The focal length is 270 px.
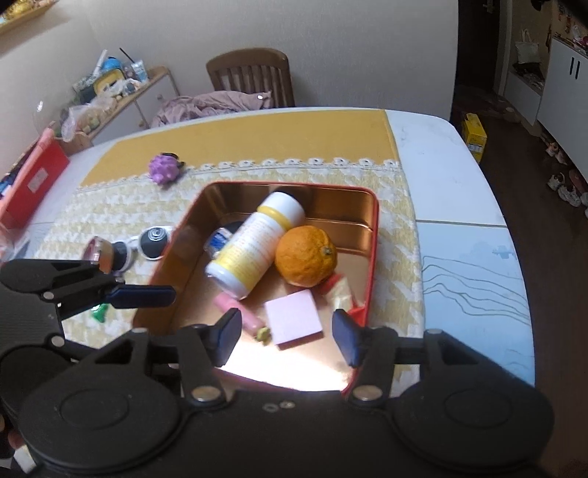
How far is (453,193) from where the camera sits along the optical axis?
0.303 m

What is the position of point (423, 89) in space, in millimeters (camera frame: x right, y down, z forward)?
(592, -704, 933)

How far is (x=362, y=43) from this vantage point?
2.724ft

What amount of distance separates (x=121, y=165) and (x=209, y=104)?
595 millimetres

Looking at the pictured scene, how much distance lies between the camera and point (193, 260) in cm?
28.4

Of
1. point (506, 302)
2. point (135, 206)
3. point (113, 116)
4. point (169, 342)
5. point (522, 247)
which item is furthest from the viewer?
point (522, 247)

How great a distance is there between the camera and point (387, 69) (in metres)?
0.901

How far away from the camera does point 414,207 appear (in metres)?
0.300

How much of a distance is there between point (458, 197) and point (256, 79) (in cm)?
101.8

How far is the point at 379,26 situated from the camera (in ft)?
2.458

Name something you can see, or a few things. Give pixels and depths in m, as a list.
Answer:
- purple toy [165, 171]: 0.387 m
- pink block [294, 320]: 0.225 m
- wooden chair [250, 75]: 0.990 m
- red-rimmed gold tin tray [373, 235]: 0.209 m

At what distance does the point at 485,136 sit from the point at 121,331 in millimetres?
1578

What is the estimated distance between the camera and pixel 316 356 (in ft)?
0.709

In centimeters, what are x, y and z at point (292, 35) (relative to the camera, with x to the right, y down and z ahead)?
(2.0, -86.9, 84.9)

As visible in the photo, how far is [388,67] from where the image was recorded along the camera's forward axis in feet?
2.922

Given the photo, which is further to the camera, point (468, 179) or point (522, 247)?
point (522, 247)

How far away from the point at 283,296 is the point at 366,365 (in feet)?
0.567

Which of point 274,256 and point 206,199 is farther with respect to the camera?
point 206,199
